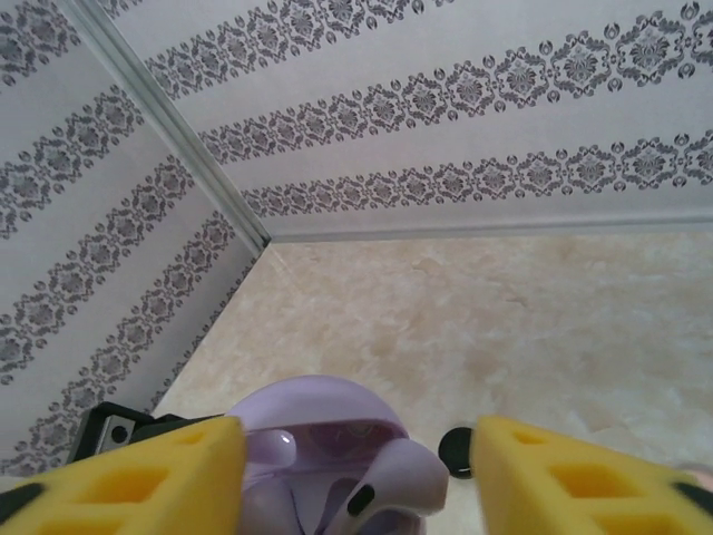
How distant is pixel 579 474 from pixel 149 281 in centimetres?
78.8

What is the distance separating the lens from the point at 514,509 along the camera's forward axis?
0.071 metres

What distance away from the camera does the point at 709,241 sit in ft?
1.575

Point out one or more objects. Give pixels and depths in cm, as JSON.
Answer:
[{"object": "beige mottled table", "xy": [524, 322], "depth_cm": 51.1}, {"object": "patterned wall", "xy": [447, 100], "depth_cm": 54.5}]

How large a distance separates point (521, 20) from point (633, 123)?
0.544ft

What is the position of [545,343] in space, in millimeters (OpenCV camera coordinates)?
(208, 79, 482)

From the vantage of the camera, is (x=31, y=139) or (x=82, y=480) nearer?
(x=82, y=480)

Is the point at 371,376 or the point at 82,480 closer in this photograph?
the point at 82,480

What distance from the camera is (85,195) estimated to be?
663mm

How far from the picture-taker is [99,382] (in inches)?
27.02

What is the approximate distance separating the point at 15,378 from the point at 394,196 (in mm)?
603

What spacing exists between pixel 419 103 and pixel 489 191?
0.521 feet

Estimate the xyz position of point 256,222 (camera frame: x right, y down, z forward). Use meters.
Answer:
(-0.207, -0.103, 0.910)

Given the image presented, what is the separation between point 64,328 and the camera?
2.112 ft

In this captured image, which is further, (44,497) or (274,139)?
(274,139)

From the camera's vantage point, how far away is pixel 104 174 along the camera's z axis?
2.247ft

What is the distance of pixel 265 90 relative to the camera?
2.127 feet

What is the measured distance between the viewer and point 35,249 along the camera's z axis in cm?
61.1
